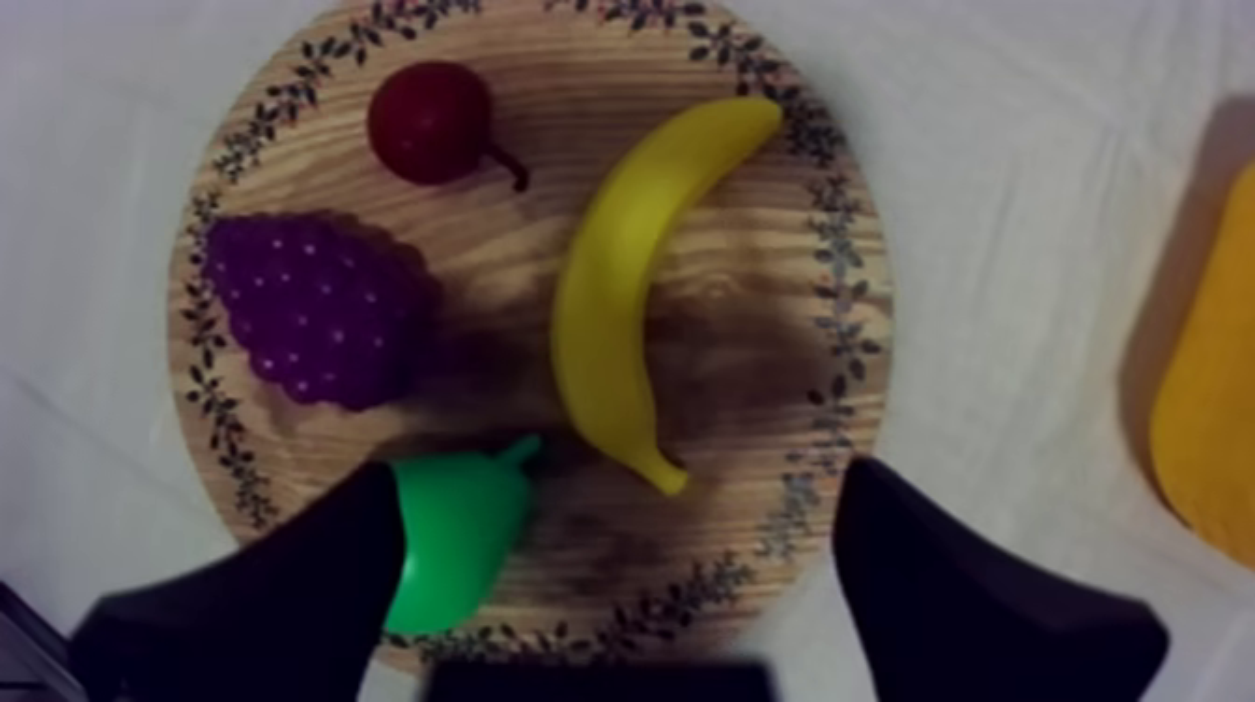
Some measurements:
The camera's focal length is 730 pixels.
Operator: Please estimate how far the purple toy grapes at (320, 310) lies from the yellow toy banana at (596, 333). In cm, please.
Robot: 9.6 centimetres.
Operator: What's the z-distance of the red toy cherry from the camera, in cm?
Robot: 23.2 centimetres.
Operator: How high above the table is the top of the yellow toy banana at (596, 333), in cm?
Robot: 3.7 centimetres.
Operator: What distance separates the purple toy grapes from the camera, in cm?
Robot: 23.0 centimetres.
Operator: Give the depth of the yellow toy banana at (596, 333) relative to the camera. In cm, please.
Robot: 24.5 centimetres.
